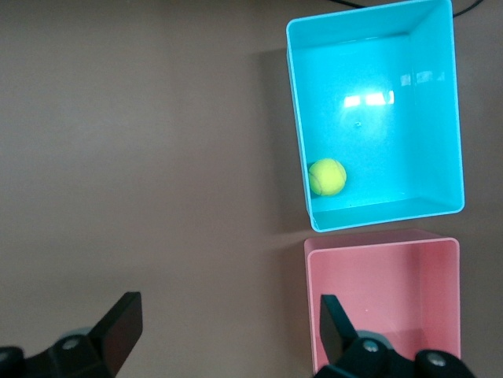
Q: How far ahead of the fingertips, along the approach axis, is the tennis ball?
A: 35.7 centimetres
Q: how far left-right is the tennis ball relative to the hand
A: 13.9 centimetres right
